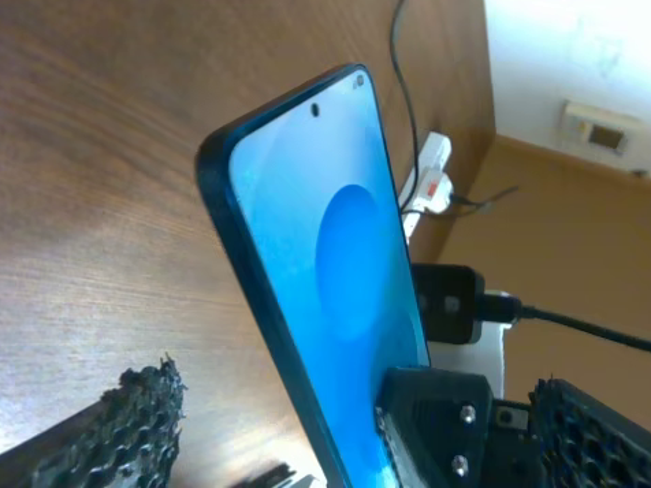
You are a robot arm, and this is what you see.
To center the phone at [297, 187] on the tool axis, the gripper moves 0.6 in left and 1.6 in up.
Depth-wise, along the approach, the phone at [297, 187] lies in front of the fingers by 0.9 in.
